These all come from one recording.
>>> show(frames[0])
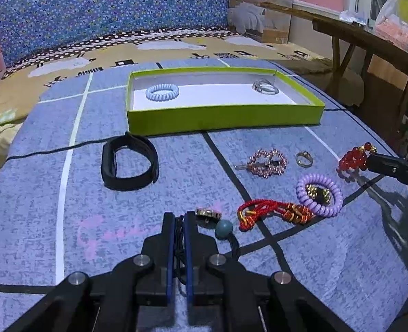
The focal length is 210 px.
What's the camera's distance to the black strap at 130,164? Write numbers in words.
eight inches
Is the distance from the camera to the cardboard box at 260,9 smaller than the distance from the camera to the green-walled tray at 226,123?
no
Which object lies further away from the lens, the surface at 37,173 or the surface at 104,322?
the surface at 37,173
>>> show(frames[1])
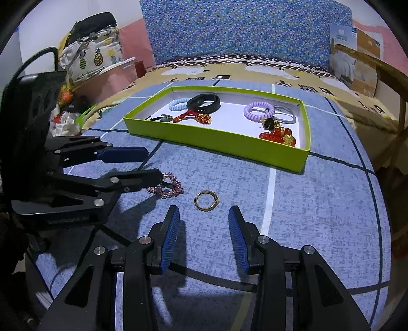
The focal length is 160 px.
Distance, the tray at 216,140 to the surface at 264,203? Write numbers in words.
three inches
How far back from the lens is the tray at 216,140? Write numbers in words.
seven inches
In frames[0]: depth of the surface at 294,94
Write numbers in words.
thirteen inches
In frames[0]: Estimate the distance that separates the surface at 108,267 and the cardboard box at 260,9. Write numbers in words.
fifty-nine inches
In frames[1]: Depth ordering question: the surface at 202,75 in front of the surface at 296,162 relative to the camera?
no
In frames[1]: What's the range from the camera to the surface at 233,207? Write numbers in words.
five inches
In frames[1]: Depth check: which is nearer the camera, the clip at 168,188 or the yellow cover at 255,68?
the clip
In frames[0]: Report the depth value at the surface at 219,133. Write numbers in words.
ten inches
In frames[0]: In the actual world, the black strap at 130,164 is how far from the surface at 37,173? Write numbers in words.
four inches
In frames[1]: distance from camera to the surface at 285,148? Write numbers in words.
six inches
